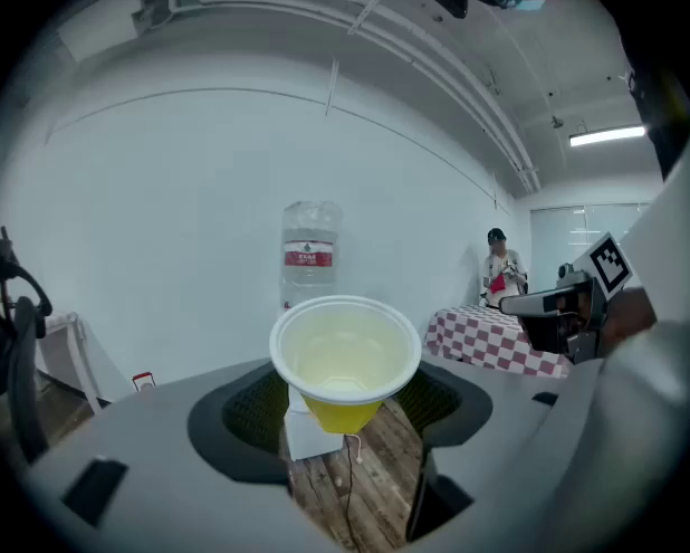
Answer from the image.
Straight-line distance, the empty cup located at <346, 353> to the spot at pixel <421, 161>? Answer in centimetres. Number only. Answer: 153.7
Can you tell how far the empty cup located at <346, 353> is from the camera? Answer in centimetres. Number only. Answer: 9.2
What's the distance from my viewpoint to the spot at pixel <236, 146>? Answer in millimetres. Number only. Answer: 634
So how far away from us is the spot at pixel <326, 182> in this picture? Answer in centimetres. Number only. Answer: 85.2
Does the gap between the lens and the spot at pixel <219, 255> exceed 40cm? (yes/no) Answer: yes
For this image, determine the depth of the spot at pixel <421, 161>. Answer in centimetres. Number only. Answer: 112.5
